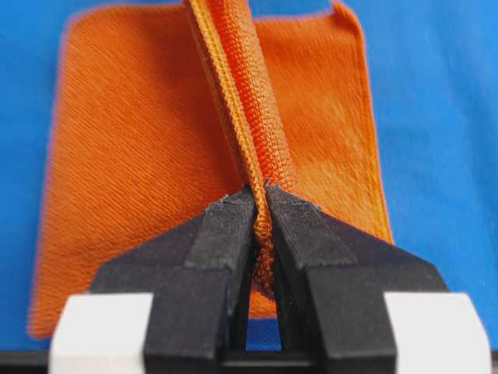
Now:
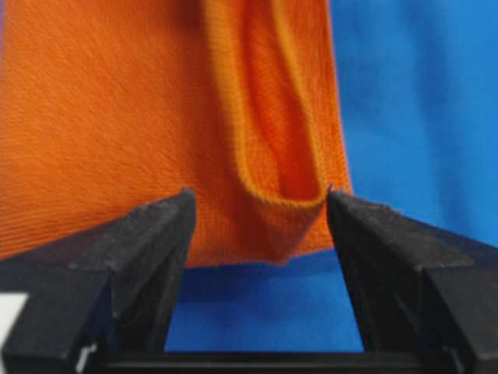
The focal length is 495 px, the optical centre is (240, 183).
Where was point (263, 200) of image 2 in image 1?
hidden
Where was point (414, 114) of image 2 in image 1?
[460, 165]
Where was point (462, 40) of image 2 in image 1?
out of view
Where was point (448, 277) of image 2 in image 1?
on the gripper
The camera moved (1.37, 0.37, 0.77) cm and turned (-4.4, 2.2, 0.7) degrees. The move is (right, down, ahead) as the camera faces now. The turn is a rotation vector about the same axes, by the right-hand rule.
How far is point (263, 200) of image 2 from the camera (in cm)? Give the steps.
Match in image 1: hidden, so can't triangulate
Depth: about 17.9 cm
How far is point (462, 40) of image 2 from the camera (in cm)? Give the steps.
Match in image 1: out of view, so can't triangulate
Depth: about 21.4 cm
